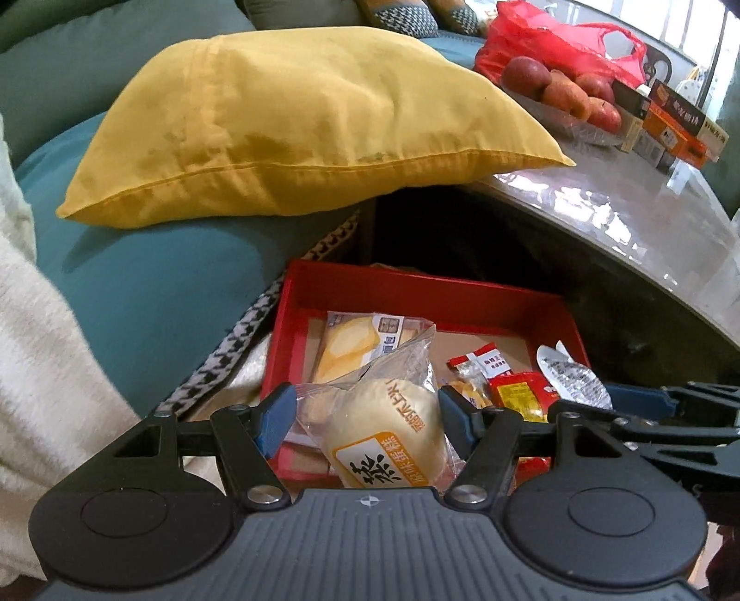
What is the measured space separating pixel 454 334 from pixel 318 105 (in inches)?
10.48

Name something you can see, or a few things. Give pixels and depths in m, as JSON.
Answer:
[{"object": "long yellow bread pack", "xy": [353, 342], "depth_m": 0.301}, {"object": "grey round table", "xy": [624, 217], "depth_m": 0.316}, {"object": "small red-and-white sachet", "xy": [486, 363], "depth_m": 0.329}, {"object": "red-and-yellow packet", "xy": [520, 393], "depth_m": 0.277}, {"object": "wrapped cake", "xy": [386, 432], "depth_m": 0.131}, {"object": "red plastic bag", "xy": [550, 41], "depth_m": 0.436}]

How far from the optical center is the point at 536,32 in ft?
1.45

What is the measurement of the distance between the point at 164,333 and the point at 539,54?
2.370 ft

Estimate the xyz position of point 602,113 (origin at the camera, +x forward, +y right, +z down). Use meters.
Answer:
(0.411, 0.383, -0.324)

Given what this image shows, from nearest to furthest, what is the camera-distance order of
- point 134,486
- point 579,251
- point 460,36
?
point 134,486 < point 579,251 < point 460,36

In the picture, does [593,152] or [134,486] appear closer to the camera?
[134,486]

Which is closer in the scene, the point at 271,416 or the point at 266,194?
the point at 271,416

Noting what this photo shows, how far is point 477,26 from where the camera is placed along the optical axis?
1.17 m

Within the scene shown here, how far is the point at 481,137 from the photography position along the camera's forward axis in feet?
0.80

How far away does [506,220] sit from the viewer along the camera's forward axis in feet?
1.04

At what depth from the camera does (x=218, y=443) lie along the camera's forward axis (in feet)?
0.26

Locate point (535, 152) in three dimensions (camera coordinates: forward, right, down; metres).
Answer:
(0.236, 0.131, -0.124)

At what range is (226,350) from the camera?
0.26 m

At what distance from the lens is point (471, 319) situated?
0.38 meters

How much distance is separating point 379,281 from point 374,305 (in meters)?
0.03

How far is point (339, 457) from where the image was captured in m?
0.14

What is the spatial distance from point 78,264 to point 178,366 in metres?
0.12
